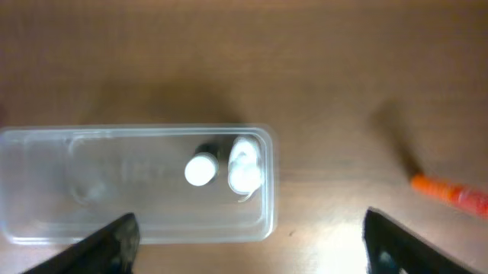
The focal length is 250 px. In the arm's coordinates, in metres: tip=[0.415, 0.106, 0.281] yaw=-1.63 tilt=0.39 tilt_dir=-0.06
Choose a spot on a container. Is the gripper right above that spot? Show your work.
Container: at (90, 173)
Spot straight below the gripper: (242, 163)
Error right in the image ≈ -0.237 m
Error up in the image ≈ -0.036 m
Image right, in the arm's axes = (cos(yaw), sin(yaw)) = (cos(-1.63), sin(-1.63)) = (-0.059, -0.998)
Image up, in the arm's axes = (-sin(yaw), cos(yaw)) = (0.998, -0.059)
Move = error right × image right + error up × image up = -0.237 × (-0.059, -0.998) + (-0.036) × (0.998, -0.059) = (-0.022, 0.239) m
Target = tip + move = (0.415, 0.106) + (-0.022, 0.239) = (0.393, 0.345) m
Distance to move = √((-0.022)² + 0.239²) = 0.240 m
Lined up (within 0.02 m)? 0.240 ≥ 0.02, so no
